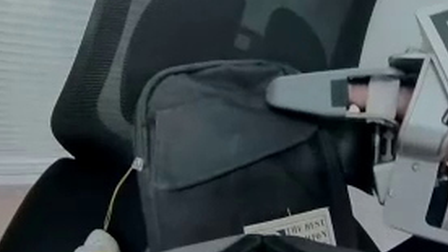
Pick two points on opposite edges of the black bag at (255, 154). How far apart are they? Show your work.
Actual span ≈ 15.4 cm
Endpoints: (139, 157), (336, 152)
Span in pixels = sqrt((336 - 139)^2 + (157 - 152)^2) = 197 px
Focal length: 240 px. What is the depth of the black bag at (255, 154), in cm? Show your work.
Depth = focal length * actual span / span in pixels = 240 * 15.4 / 197 = 18.8 cm
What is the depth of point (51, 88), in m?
0.46
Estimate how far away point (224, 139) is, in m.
0.19
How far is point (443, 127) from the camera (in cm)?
11.3
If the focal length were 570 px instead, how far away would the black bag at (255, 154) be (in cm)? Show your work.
Depth = focal length * actual span / span in pixels = 570 * 15.4 / 197 = 44.6 cm
